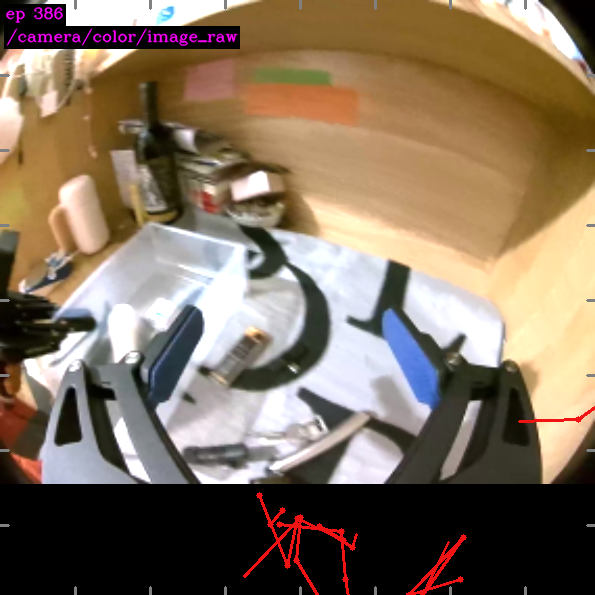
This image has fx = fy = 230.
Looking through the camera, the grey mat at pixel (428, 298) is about 11.8 inches away.
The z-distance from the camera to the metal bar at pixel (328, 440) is 5.9 inches.
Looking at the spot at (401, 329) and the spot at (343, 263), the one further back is the spot at (343, 263).
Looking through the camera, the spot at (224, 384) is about 7.5 inches away.
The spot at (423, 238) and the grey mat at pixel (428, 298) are 4.7 inches apart.
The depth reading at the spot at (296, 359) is 9.0 inches.
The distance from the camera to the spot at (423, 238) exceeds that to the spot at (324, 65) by 3.2 inches.
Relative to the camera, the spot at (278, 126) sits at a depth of 15.1 inches.
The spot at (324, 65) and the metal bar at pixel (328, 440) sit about 19.0 inches from each other.
